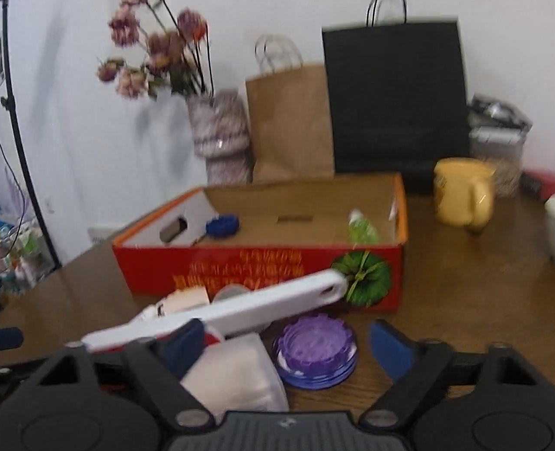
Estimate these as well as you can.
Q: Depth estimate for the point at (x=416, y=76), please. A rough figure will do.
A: Depth: 47 centimeters.
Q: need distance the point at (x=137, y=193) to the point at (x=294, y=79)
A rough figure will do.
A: Approximately 71 centimeters.
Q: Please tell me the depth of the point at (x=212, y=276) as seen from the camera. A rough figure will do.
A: Estimated at 32 centimeters.
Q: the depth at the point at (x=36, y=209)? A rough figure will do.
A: It's roughly 80 centimeters from the lens.
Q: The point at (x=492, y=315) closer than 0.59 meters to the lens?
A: yes
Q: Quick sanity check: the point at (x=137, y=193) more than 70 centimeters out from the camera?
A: yes
